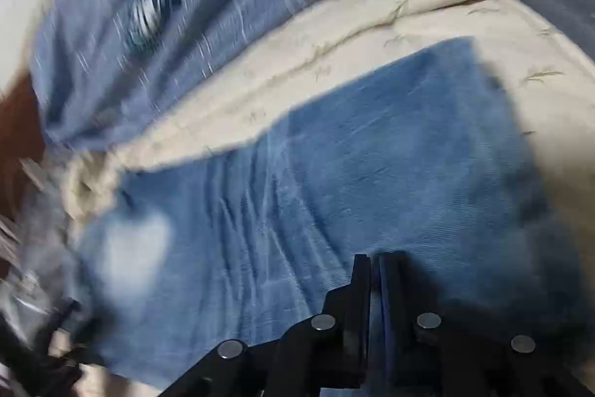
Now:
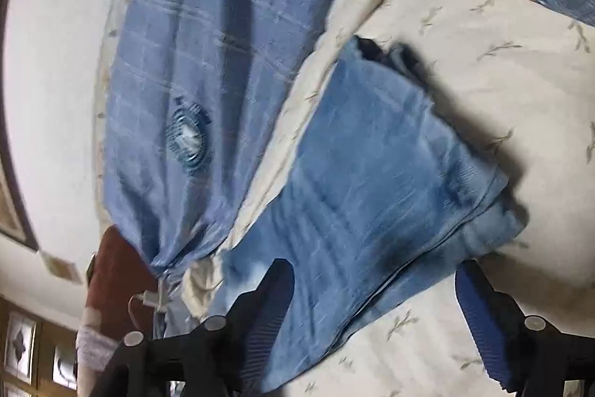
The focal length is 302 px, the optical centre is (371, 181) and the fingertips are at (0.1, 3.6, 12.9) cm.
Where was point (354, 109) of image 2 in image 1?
[418, 126]
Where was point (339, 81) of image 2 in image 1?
[414, 78]
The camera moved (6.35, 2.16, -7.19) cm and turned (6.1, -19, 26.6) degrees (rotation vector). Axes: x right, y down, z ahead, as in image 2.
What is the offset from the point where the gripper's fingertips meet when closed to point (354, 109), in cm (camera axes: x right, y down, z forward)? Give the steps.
In image 1: (418, 126)
Lens distortion: small
Without the rotation = (418, 126) rotated by (-6.1, 19, -26.6) degrees = (498, 114)
Shift in x = 498 - 354 = 144 px
Pixels from centre = 498 - 371 = 127 px
Depth = (focal length * move right - pixels from centre * move ahead) / shift = (302 * 6.35 - 127 * (-7.19)) / 144 = (1917.7 - (-913.13)) / 144 = 2830.83 / 144 = 19.7 cm
Right of the camera = (x - centre x) * depth / focal length = (354 - 371) * 19.7 / 302 = -1.1 cm
Down from the camera = (y - centre y) * depth / focal length = (109 - 181) * 19.7 / 302 = -4.7 cm
From the fingertips = (right, down, depth) - fingertips = (-1.1, -4.7, 19.7) - (0.1, 3.6, 12.9) = (-1.2, -8.3, 6.8) cm
Between the fingers? no
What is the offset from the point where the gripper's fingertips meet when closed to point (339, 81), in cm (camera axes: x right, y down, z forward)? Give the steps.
In image 1: (414, 78)
Lens distortion: small
Without the rotation = (414, 78) rotated by (-6.1, 19, -26.6) degrees = (470, 73)
Shift in x = 470 - 339 = 131 px
Pixels from centre = 470 - 371 = 99 px
Depth = (focal length * move right - pixels from centre * move ahead) / shift = (302 * 6.35 - 99 * (-7.19)) / 131 = (1917.7 - (-711.81)) / 131 = 2629.51 / 131 = 20.1 cm
Right of the camera: about -2.2 cm
Down from the camera: about -6.9 cm
From the fingertips = (right, down, depth) - fingertips = (-2.2, -6.9, 20.1) - (0.1, 3.6, 12.9) = (-2.3, -10.5, 7.2) cm
Between the fingers? no
